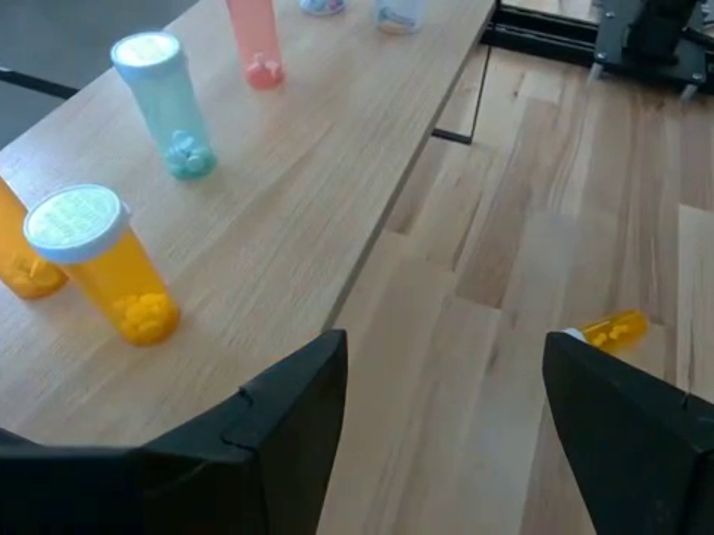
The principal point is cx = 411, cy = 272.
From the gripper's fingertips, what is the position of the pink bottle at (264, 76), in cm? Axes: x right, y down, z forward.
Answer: (-9.7, -13.5, 17.5)
